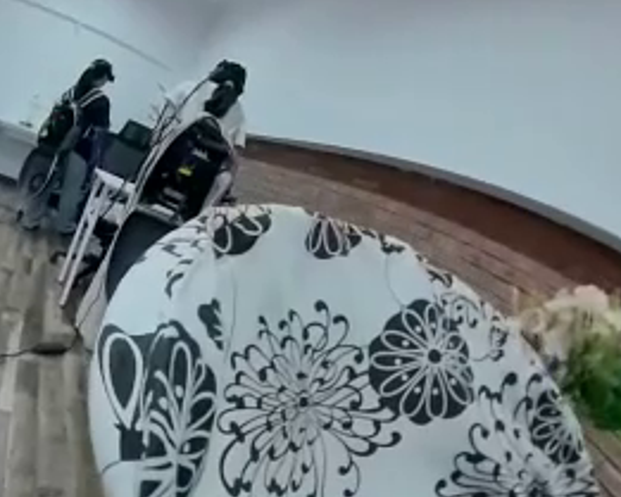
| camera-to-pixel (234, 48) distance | 3.47 m |
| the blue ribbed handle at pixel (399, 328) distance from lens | Blue ribbed handle not visible |
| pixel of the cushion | (358, 393) |
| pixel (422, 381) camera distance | 0.22 m |
